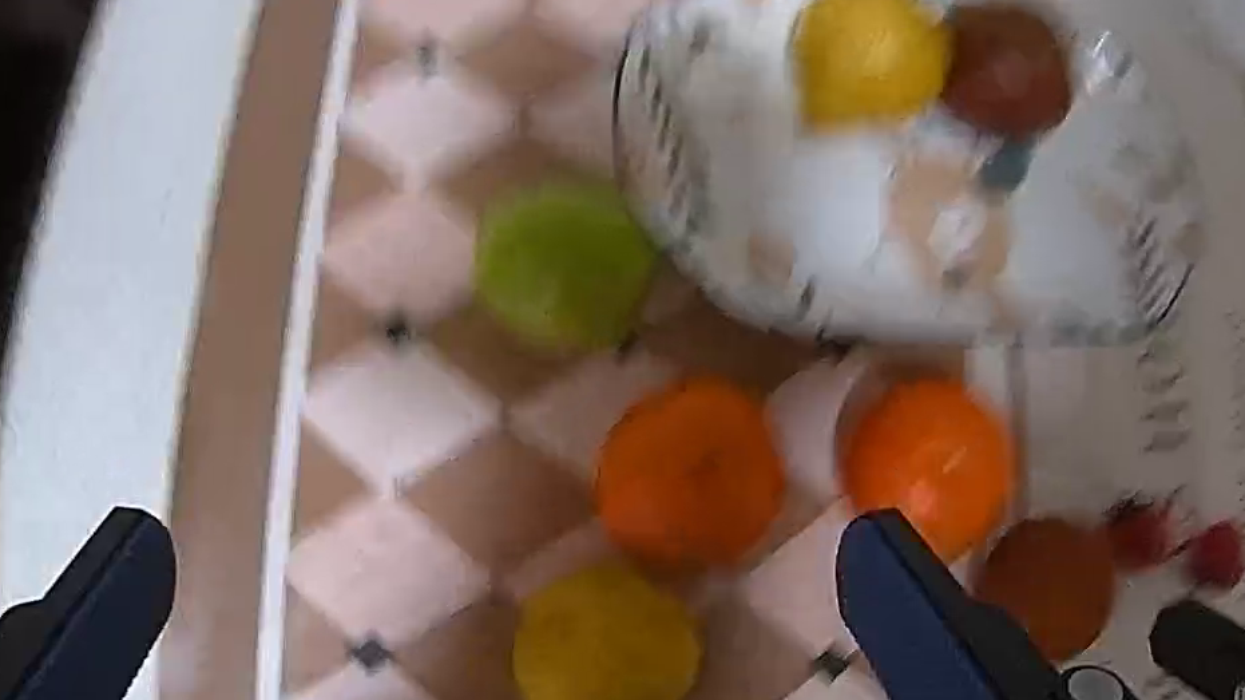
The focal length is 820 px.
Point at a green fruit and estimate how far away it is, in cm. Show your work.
Location: (563, 267)
Endpoints: (475, 267), (653, 267)
Apparent span = 653 − 475 = 178 px
Actual span ≈ 5.9 cm
Depth = focal length × actual span / apparent span = 820 × 5.9 / 178 = 27.2 cm
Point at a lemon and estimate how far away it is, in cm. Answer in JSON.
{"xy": [609, 648], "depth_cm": 22.1}
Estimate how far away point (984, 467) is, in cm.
23.2
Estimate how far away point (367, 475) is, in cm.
28.9
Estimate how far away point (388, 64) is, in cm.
34.2
